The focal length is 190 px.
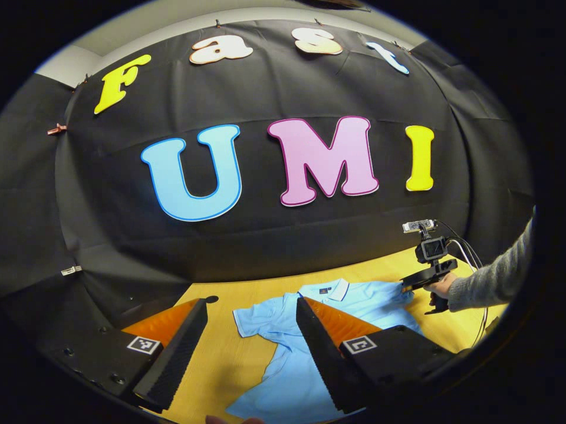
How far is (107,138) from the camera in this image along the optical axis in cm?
42.3

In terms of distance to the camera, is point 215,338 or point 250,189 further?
point 250,189

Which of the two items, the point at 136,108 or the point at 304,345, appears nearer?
the point at 304,345

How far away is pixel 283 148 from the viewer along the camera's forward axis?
54.6 cm

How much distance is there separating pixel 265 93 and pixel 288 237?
1.813ft

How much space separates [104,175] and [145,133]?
257 mm

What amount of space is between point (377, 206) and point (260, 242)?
17.67 inches

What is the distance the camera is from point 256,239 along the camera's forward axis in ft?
2.022

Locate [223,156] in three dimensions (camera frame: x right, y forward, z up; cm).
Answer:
(-17.3, 52.4, 19.3)

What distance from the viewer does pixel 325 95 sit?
52.4cm

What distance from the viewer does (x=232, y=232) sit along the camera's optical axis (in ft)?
1.950

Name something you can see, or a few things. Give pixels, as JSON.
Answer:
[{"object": "small square black-and-white marker", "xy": [144, 345]}]

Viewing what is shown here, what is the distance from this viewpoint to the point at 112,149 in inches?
17.35

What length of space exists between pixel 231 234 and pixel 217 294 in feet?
0.928

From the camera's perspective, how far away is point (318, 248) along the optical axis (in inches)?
25.94

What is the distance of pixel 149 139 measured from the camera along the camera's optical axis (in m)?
0.467

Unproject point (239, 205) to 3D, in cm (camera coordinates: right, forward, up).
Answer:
(-13.4, 57.3, 2.2)
